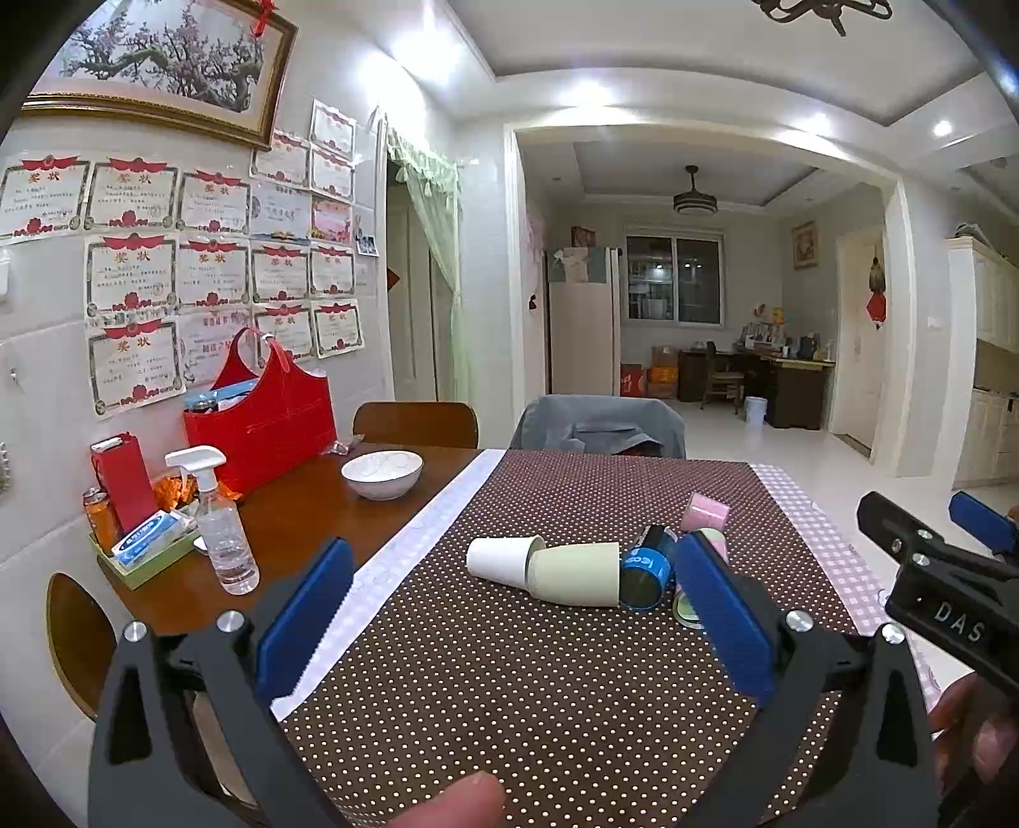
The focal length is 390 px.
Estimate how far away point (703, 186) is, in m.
3.465
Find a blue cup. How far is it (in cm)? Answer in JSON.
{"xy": [650, 567], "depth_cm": 40.4}
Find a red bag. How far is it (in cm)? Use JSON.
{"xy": [268, 421], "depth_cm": 80.5}
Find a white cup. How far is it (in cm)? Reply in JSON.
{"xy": [500, 558], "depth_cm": 46.2}
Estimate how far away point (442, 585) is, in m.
0.483
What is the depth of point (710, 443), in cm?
302.9
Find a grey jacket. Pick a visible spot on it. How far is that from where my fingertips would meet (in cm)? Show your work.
Where the fingertips would meet: at (511, 530), depth ~ 13.1 cm
Grey jacket: at (599, 427), depth ~ 114.7 cm
Ahead = object depth - fingertip depth = 114.7 - 13.1 = 101.6 cm
Right of the fingertips ~ 26.1 cm
Down from the fingertips ~ -3.6 cm
Straight-line distance = sqrt(ahead**2 + right**2 + down**2) = sqrt(101.6**2 + 26.1**2 + (-3.6)**2) = 105.0 cm
